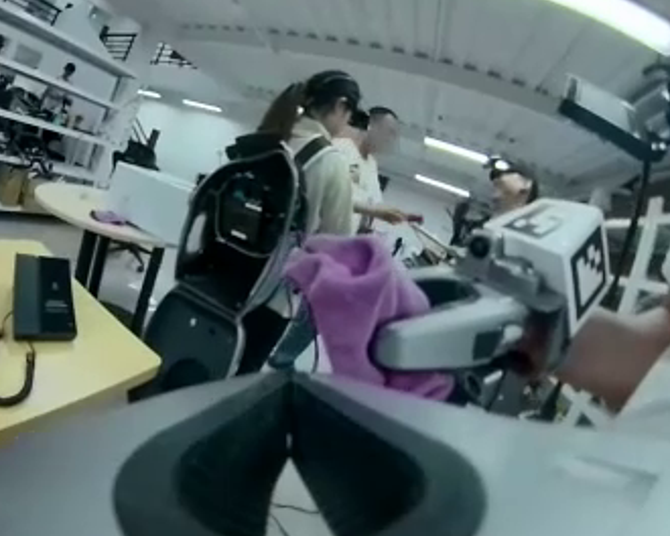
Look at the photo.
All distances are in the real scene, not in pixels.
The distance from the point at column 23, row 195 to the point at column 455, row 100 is 15.1 ft.
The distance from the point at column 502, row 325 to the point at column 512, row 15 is 8.3 ft.
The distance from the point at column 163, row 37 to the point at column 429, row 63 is 10.9 ft.
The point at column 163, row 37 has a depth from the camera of 9.6 ft.
